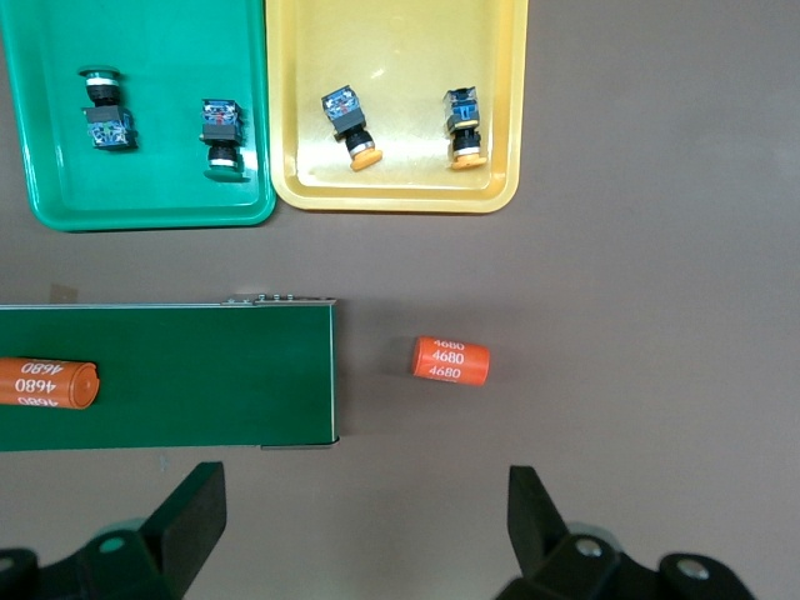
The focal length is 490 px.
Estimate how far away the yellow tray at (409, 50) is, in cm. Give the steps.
True span ≈ 26.3 cm
Edge pixels: (270, 106), (521, 106)
Span in pixels = 521 − 270 = 251 px
Depth = focal length × true span / span in pixels = 490 × 26.3 / 251 = 51.3 cm
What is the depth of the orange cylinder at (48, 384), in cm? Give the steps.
True span ≈ 4.4 cm
Edge pixels: (47, 407), (50, 360)
Span in pixels = √((50 − 47)² + (407 − 360)²) = 47 px
Depth = focal length × true span / span in pixels = 490 × 4.4 / 47 = 45.9 cm
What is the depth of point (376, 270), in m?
0.557
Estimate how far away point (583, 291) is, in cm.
57.6
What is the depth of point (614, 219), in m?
0.564
